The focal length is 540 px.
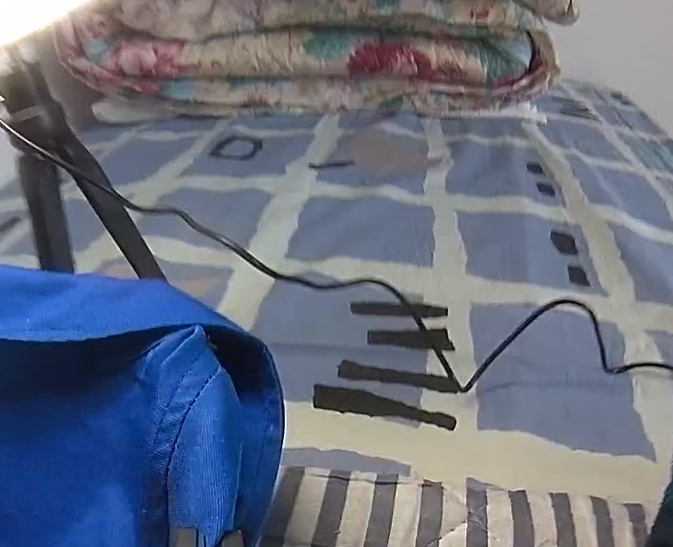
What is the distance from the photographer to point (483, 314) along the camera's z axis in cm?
36.1

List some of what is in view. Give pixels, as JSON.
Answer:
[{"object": "black cable", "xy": [499, 351]}]

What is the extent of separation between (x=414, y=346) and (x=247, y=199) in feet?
0.851

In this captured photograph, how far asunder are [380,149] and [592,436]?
43.9cm

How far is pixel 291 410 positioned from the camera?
0.936 ft

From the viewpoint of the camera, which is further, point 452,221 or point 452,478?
point 452,221

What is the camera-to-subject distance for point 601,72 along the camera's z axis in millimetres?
1085

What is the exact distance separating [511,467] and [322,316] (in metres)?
0.164

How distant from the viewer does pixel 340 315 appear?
36.3 centimetres

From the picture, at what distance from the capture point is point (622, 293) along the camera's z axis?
38.8 cm

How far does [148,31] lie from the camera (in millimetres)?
720

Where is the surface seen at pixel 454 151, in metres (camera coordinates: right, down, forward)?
(0.145, -0.149, 0.630)

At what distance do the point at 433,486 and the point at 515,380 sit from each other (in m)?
0.104

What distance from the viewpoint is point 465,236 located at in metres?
0.455

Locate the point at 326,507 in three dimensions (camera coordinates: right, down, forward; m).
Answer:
(-0.002, 0.102, 0.222)

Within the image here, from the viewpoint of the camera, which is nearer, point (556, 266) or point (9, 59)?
point (9, 59)

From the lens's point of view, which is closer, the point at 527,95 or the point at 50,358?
the point at 50,358

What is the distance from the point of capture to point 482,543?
205 millimetres
